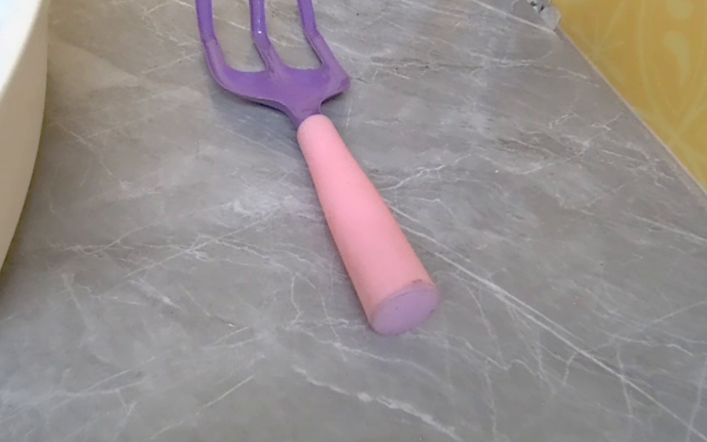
Which one is closer to the lens, point (x=640, y=96) or point (x=264, y=43), in this image?
=> point (x=264, y=43)
Find the depth of point (x=228, y=18). (in mm) Leave out the unit.
=> 342
Now find how far point (x=676, y=20) is from point (x=228, y=18). (in mm) Leave out the unit.
=> 280
Who is nearer to the camera, point (x=462, y=236) or point (x=676, y=20)?
=> point (x=462, y=236)
Tell me how far it is between point (x=460, y=291) and point (x=462, y=236). (in mm) Leave out the unit.
=> 29
Looking at this photo, what's the depth of point (x=702, y=243) in mm? Leave out the unit.
=> 284
I want to know how far point (x=264, y=43) is from point (x=640, y=96). (in mm) Leave out the unit.
=> 265
Camera distance of point (x=460, y=291) in mm? Leave out the unit.
=> 233
